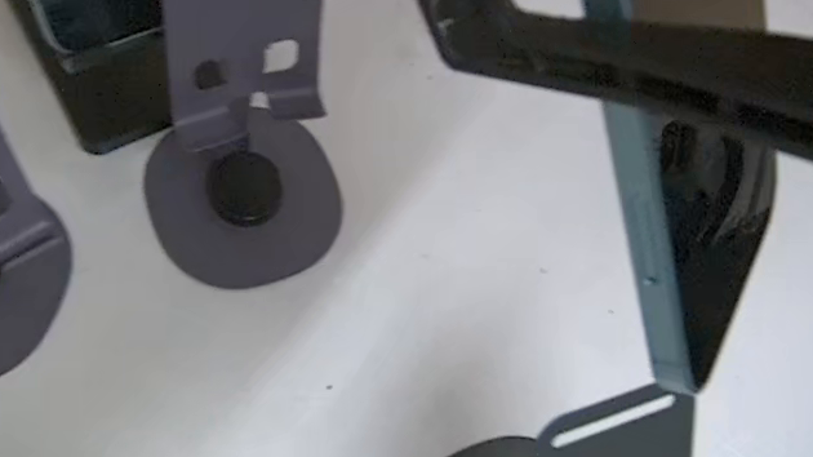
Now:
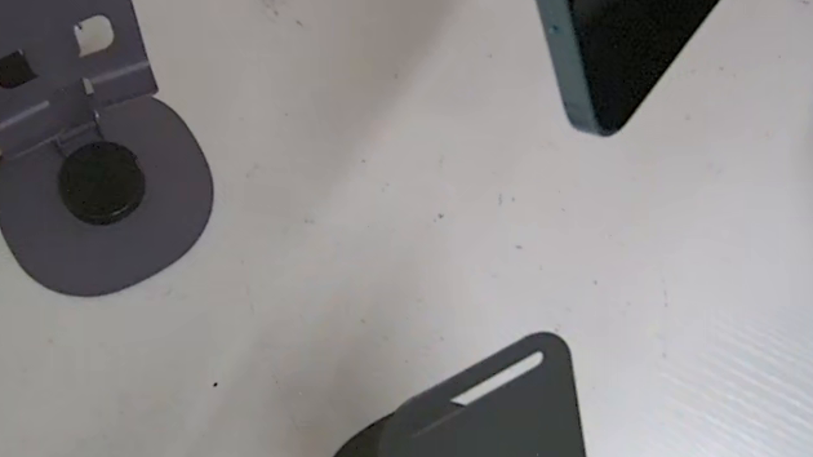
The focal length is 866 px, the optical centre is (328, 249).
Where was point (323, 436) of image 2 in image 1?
[422, 451]
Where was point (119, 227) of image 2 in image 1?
[255, 231]
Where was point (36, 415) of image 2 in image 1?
[166, 386]
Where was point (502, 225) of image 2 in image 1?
[598, 289]
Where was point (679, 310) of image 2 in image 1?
[749, 393]
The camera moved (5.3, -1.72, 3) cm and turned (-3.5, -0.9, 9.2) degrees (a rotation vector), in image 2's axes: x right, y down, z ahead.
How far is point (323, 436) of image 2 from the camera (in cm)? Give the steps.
In image 1: (422, 451)
Lens distortion: small, but non-square pixels can throw off triangulation
Depth by eye ≈ 31.0 cm
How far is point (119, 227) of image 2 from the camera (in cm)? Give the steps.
In image 1: (255, 231)
Lens distortion: small
Corrected for the turn = (255, 231) rotated by (3.5, 0.9, -9.2) degrees = (262, 189)
Disparity in x = 262 - 119 = 143 px
Pixels from centre = 262 - 328 = -66 px
Depth = (focal length · move right - pixels from centre · move ahead) / disparity = (866 · 5.3 - (-66) · 3) / 143 = (4589.8 - (-198)) / 143 = 4787.8 / 143 = 33.5 cm
